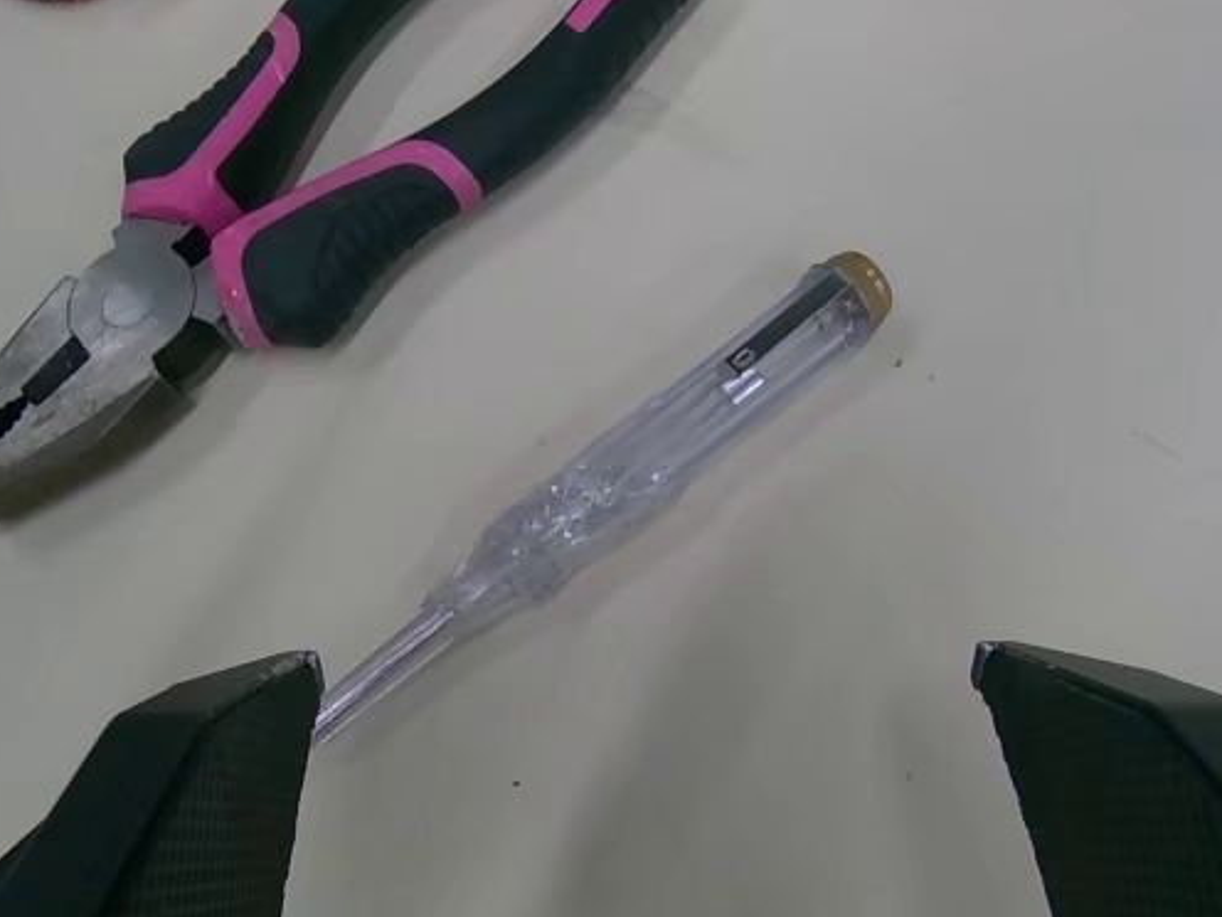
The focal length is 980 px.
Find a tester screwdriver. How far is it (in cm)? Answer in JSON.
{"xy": [627, 474], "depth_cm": 14.5}
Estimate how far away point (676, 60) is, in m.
0.170
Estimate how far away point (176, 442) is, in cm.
16.2
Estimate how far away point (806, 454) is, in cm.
14.9
